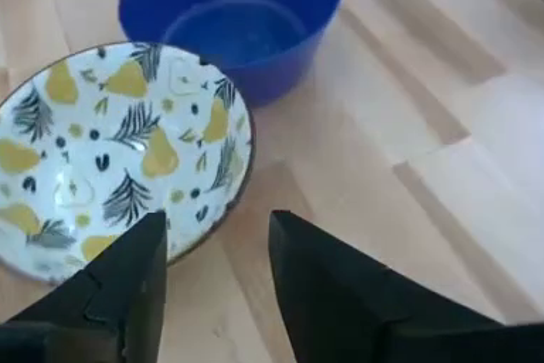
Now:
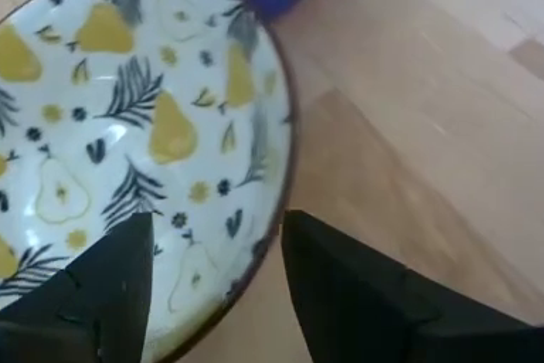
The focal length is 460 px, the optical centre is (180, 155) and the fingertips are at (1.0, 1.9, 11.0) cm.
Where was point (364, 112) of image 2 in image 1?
[298, 181]
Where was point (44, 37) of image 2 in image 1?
[86, 77]
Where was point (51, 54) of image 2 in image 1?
[86, 89]
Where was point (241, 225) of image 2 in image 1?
[205, 216]
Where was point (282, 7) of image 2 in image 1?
[262, 102]
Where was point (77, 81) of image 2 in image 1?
[98, 111]
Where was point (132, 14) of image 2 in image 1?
[150, 73]
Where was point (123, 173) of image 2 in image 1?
[121, 180]
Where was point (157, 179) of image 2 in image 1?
[146, 186]
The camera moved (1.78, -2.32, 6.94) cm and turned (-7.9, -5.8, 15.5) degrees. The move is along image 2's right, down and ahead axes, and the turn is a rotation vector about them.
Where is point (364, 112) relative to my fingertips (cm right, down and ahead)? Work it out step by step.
Match in image 1: (298, 181)
Lens distortion: small
Corrected for the turn = (298, 181) rotated by (7.9, 5.8, -15.5) degrees = (344, 78)
Shift in y = 78 - 112 = -34 px
Pixels from centre = 78 - 155 = -77 px
Depth = (focal length * move down - pixels from centre * move ahead) / shift = (460 * (-2.32) - (-77) * 6.94) / (-34) = (-1067.2 - (-534.38)) / (-34) = -532.82 / (-34) = 15.7 cm
Right of the camera = (x - centre x) * depth / focal length = (364 - 180) * 15.7 / 460 = 6.3 cm
Down from the camera = (y - centre y) * depth / focal length = (112 - 155) * 15.7 / 460 = -1.5 cm
Offset = (right, down, depth) - fingertips = (6.3, -1.5, 15.7) - (1.0, 1.9, 11.0) = (5.3, -3.4, 4.7) cm
Is that point where the fingertips would close? no
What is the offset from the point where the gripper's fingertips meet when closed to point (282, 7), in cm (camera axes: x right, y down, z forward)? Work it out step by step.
Match in image 1: (262, 102)
Lens distortion: small
Corrected for the turn = (262, 102) rotated by (7.9, 5.8, -15.5) degrees = (287, 7)
Shift in x = 287 - 282 = 5 px, too small to triangulate
Depth: about 17.2 cm
Right of the camera = (x - centre x) * depth / focal length = (282 - 180) * 17.2 / 460 = 3.8 cm
Down from the camera = (y - centre y) * depth / focal length = (7 - 155) * 17.2 / 460 = -5.5 cm
Offset = (right, down, depth) - fingertips = (3.8, -5.5, 17.2) - (1.0, 1.9, 11.0) = (2.8, -7.4, 6.2) cm
Is that point where the fingertips would close? no
